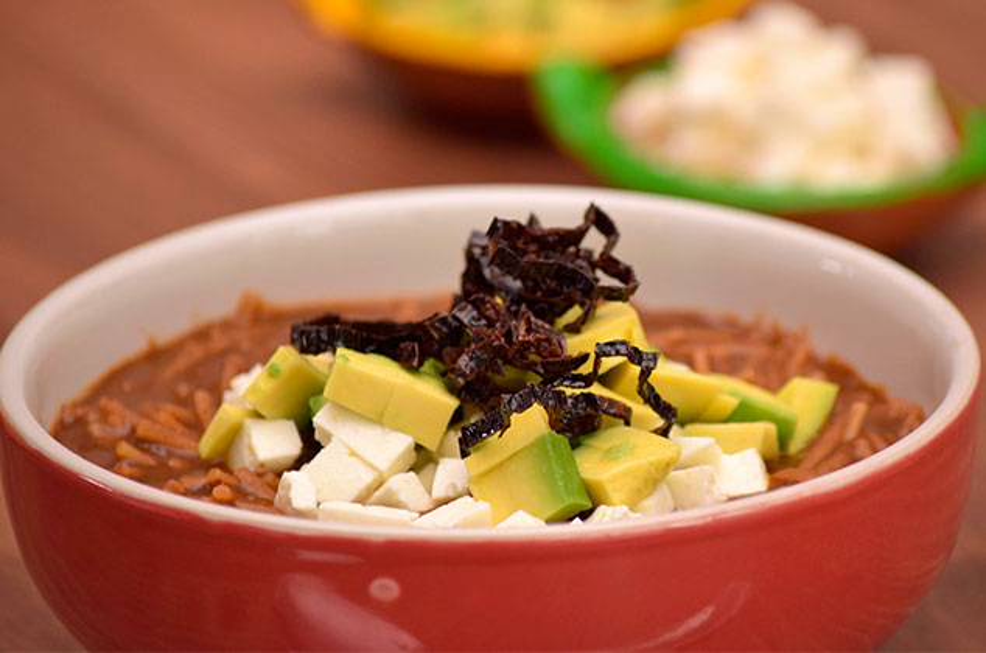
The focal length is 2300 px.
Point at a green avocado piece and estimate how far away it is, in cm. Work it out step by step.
Position in the image: (392, 394)
Edge pixels: (332, 367), (450, 420)
Span in pixels = √((450 - 332)² + (420 - 367)²) = 129 px
Physical span ≈ 2.1 cm
Depth = focal length × physical span / span in pixels = 2300 × 2.1 / 129 = 37.4 cm
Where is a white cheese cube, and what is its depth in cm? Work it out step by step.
Position in the image: (364, 513)
Edge pixels: (319, 510), (416, 518)
Span in pixels = √((416 - 319)² + (518 - 510)²) = 97 px
Physical span ≈ 1.5 cm
Depth = focal length × physical span / span in pixels = 2300 × 1.5 / 97 = 35.6 cm
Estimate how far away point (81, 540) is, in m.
0.341
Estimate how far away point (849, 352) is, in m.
0.425
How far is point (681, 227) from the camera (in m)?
0.449
